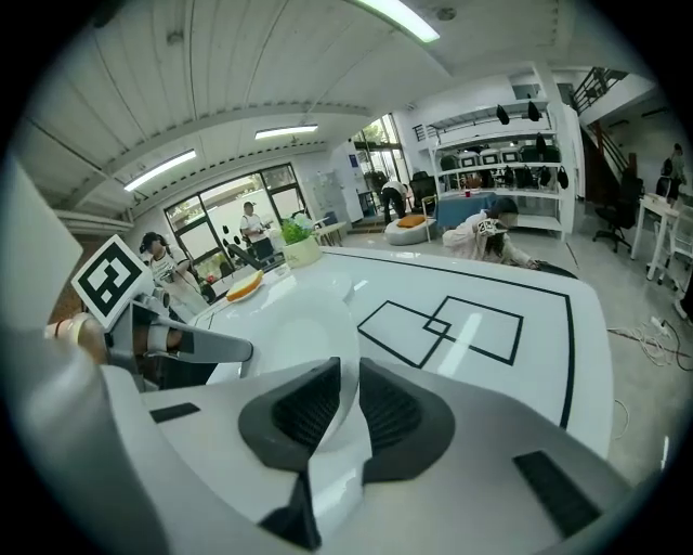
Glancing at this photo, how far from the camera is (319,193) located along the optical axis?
402.8cm

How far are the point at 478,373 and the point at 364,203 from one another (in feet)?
18.55

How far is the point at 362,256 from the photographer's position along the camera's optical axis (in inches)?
16.90

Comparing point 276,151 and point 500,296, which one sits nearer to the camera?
point 500,296

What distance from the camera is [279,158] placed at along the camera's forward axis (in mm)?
3617

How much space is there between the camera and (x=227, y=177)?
303.8 cm

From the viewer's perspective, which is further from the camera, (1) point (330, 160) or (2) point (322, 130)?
(1) point (330, 160)

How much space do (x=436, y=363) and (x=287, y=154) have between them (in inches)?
202.97

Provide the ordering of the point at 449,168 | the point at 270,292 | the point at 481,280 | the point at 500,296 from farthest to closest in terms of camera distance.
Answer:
1. the point at 449,168
2. the point at 270,292
3. the point at 481,280
4. the point at 500,296

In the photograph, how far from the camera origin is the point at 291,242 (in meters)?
0.52

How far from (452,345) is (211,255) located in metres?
4.79

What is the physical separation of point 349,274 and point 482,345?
0.27 m

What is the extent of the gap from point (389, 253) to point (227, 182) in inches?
189.31

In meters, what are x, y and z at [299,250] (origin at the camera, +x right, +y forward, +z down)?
(-0.156, 0.492, -0.091)

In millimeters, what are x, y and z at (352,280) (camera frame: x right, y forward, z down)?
(7, 326, 0)

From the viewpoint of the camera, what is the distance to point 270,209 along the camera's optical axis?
13.094 feet

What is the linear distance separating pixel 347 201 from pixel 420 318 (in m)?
5.01

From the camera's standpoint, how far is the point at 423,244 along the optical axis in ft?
7.95

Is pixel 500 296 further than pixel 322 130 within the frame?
No

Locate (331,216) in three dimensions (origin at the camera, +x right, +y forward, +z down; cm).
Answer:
(-44.9, 404.6, -165.8)

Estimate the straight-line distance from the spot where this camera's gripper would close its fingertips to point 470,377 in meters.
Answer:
0.12

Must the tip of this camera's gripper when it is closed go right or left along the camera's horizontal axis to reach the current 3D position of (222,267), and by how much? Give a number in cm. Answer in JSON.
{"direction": "left", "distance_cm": 315.6}

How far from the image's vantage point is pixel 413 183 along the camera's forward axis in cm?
299.1

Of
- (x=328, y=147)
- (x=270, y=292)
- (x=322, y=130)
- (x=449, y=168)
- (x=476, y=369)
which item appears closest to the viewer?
(x=476, y=369)

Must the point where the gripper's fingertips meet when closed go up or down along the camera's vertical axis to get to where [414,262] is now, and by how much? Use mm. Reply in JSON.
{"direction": "up", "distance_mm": 87}

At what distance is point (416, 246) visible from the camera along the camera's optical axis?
244.0 cm

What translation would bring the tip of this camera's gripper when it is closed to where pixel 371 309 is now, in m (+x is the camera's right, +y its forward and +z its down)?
(0.040, 0.123, -0.011)
